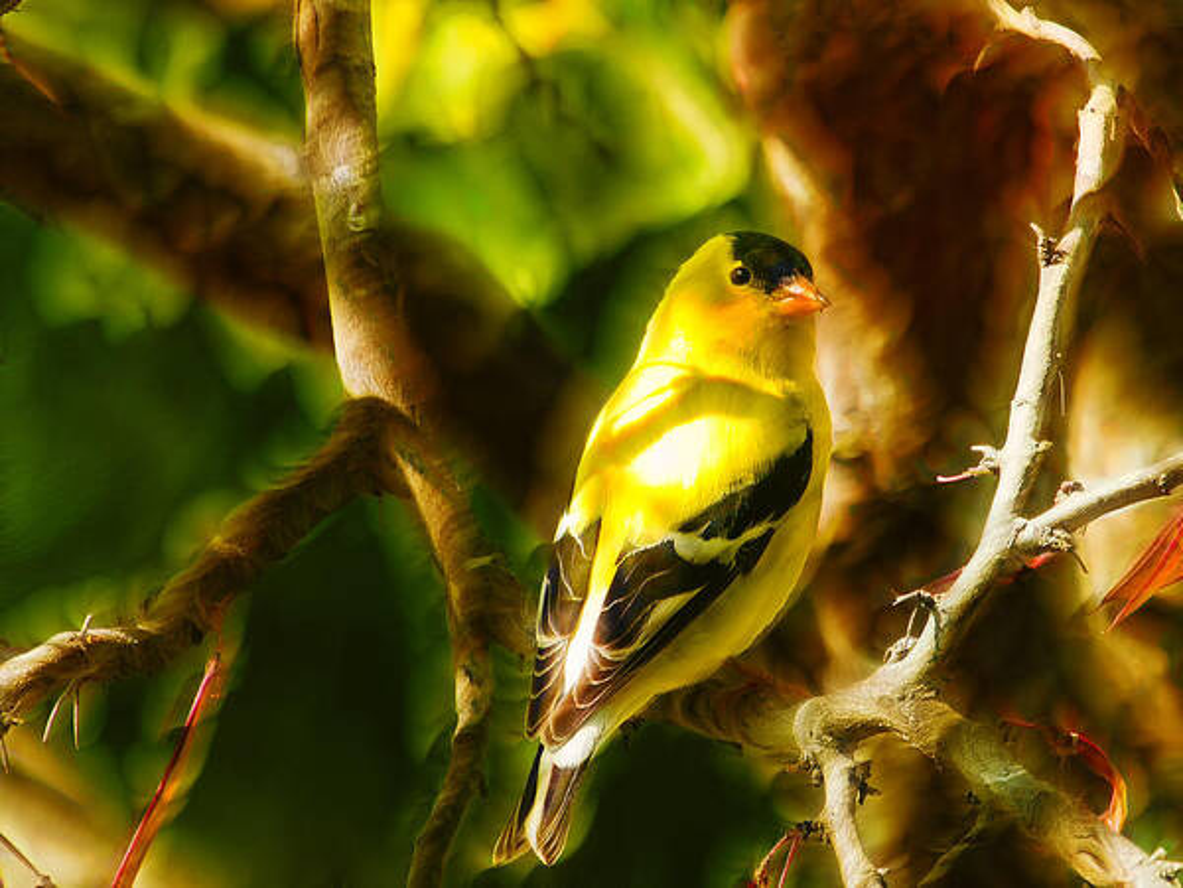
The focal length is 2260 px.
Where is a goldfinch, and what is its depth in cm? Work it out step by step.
Location: (677, 516)
Opposite edges: (535, 853), (789, 249)
Size in pixels = √((789 - 535)² + (853 - 249)²) = 655 px
Actual size ≈ 11.8 cm
Depth = focal length · actual size / size in pixels = 2260 · 11.8 / 655 = 40.7 cm
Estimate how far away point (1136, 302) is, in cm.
46.8
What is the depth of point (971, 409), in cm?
45.9
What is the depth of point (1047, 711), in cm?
46.4
